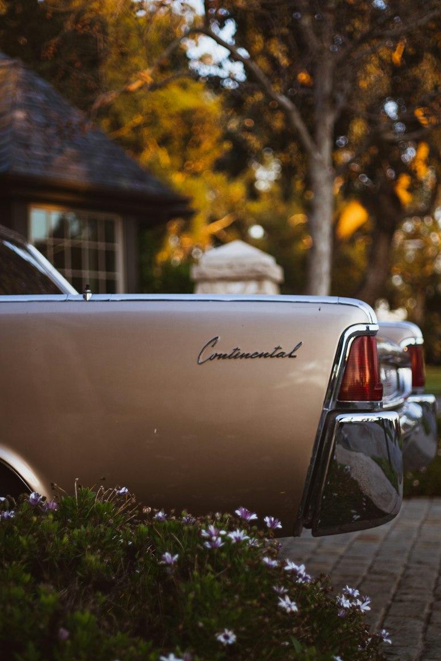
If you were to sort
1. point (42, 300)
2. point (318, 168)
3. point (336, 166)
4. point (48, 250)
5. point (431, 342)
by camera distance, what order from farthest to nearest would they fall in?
1. point (431, 342)
2. point (336, 166)
3. point (48, 250)
4. point (318, 168)
5. point (42, 300)

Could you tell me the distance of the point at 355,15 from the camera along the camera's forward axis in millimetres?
8659

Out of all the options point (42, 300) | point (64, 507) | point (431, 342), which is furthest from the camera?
point (431, 342)

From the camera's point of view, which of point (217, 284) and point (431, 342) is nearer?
point (217, 284)

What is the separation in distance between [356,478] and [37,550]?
1242 mm

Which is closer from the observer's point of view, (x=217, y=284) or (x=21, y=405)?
(x=21, y=405)

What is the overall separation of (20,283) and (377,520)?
2.16 metres

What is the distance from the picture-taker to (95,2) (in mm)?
7465

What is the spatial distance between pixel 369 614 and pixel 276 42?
23.8ft

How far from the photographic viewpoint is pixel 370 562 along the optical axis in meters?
5.09

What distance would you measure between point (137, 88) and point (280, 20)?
1735 millimetres

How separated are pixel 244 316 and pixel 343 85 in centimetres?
742

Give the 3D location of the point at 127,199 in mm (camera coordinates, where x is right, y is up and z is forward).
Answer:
(-1396, 1958, 12428)

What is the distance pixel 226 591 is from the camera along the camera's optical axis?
7.32 feet

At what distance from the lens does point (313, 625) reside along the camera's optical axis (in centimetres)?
250

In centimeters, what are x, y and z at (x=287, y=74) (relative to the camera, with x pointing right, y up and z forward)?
(78, 297, 963)

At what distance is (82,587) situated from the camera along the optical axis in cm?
233

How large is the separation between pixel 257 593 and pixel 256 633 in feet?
0.46

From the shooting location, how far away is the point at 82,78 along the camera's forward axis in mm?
8530

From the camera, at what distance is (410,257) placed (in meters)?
38.7

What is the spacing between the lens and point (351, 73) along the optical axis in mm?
9638

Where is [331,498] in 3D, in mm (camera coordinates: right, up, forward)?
(413, -625, 3071)
